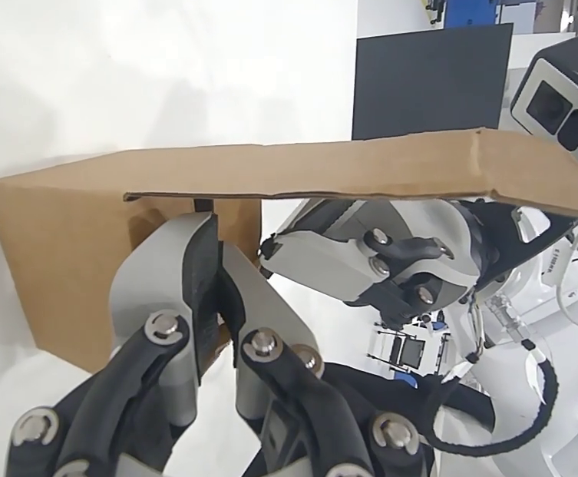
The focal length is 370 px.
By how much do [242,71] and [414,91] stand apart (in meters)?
0.89

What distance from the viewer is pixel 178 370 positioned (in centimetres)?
8.2

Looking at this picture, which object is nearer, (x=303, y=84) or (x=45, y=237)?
(x=45, y=237)

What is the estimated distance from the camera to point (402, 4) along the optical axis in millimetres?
4118

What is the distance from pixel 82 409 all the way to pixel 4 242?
0.336 feet

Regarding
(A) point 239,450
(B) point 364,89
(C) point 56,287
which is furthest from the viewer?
(B) point 364,89

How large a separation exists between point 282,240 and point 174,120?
0.13 m

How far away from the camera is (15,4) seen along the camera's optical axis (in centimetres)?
12.5

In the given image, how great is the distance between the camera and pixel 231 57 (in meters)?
0.27

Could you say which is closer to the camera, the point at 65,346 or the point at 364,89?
the point at 65,346

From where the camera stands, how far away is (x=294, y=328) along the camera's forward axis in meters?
0.10

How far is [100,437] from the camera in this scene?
0.196 ft

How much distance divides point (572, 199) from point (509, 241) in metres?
0.15

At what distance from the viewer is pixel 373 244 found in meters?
0.16

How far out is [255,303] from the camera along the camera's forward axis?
10.5 centimetres

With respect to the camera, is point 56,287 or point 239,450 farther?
point 239,450

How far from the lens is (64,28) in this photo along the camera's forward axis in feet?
0.48

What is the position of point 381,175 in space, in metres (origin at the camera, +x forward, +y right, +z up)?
(0.102, 0.024, 0.016)

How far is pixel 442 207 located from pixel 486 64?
96.8 cm

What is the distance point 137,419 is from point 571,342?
1.071 ft

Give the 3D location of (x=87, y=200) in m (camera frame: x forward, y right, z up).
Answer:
(0.107, -0.063, 0.012)

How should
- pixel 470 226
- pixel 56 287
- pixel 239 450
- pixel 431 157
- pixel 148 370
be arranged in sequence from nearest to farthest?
pixel 148 370, pixel 431 157, pixel 56 287, pixel 470 226, pixel 239 450

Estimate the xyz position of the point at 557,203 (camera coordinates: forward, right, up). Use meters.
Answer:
(0.089, 0.058, 0.007)
